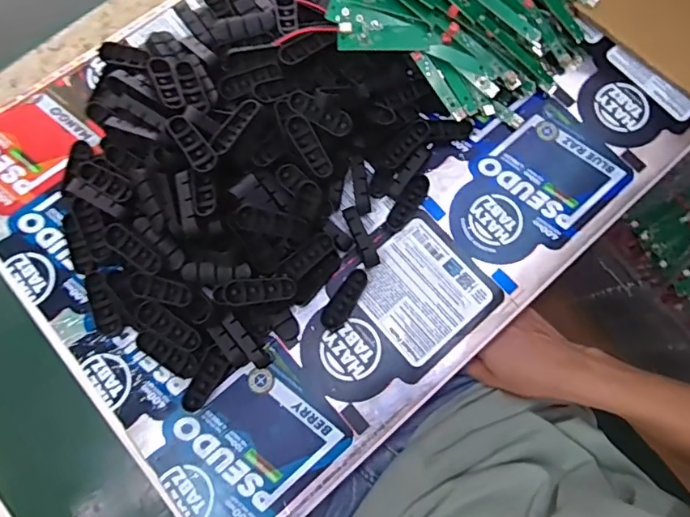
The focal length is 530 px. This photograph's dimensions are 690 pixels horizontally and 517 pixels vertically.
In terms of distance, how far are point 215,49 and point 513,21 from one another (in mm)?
231

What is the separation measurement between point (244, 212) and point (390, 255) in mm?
112

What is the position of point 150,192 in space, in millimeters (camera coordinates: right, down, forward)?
(-136, -46, 370)

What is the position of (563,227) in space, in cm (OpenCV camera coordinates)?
(16.6, -2.4, 39.5)

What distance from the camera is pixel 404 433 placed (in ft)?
1.687

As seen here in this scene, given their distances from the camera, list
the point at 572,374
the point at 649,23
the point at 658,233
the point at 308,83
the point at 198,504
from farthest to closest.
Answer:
the point at 658,233 > the point at 649,23 > the point at 572,374 > the point at 308,83 > the point at 198,504

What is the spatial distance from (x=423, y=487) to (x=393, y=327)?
18.4 cm

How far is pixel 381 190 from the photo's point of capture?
399 mm

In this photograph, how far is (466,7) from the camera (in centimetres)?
38.1

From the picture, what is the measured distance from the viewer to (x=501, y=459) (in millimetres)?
482

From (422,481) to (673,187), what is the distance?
55.5cm

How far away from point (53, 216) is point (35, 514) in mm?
205

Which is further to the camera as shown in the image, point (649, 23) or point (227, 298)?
point (649, 23)

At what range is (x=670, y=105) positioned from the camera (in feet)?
1.357

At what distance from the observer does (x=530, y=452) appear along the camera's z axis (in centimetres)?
48.6

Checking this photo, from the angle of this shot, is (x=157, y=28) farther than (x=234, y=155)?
Yes

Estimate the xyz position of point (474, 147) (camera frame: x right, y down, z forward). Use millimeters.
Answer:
(103, -88, 412)

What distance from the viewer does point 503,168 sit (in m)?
0.406

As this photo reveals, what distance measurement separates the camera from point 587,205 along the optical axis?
40.0 cm

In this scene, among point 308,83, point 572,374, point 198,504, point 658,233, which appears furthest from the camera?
point 658,233

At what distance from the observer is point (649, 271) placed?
2.302 feet

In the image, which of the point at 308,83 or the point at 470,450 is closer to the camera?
the point at 308,83

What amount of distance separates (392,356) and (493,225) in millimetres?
124
